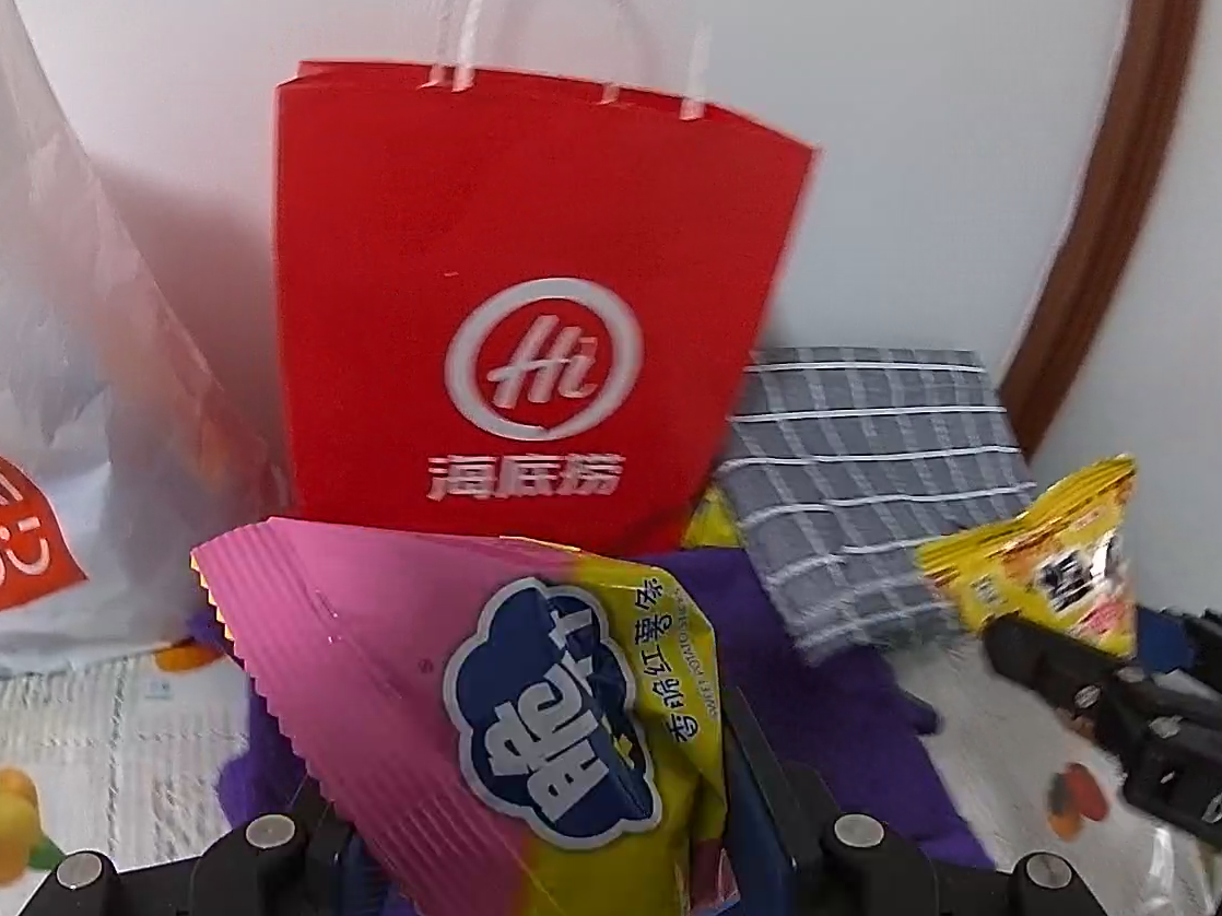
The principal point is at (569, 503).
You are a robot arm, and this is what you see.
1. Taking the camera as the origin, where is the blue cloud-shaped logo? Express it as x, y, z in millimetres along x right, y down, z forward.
[-3, 21, 88]
